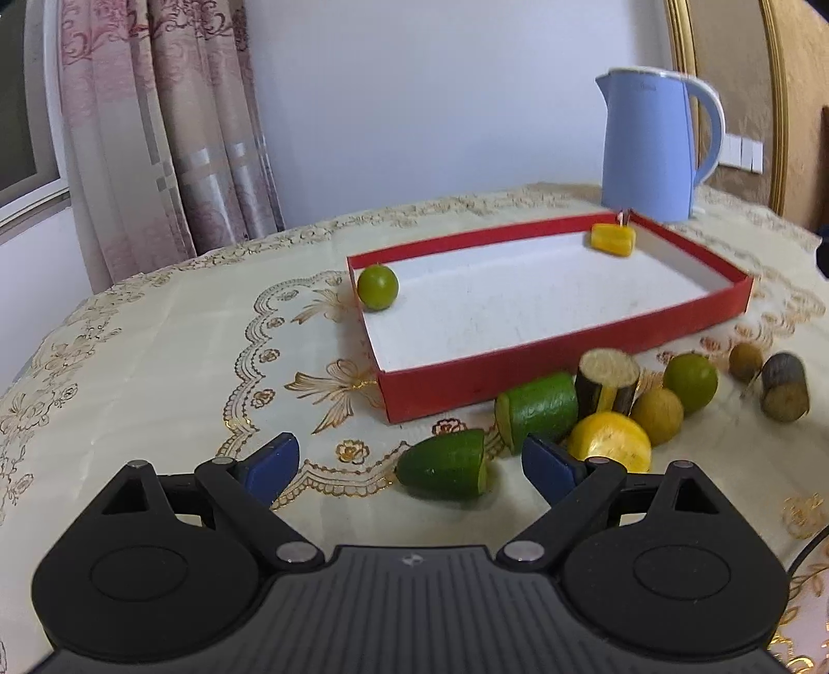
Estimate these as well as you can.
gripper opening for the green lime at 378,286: 33 millimetres.
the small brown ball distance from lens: 186 millimetres.
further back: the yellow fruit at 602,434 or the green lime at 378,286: The green lime.
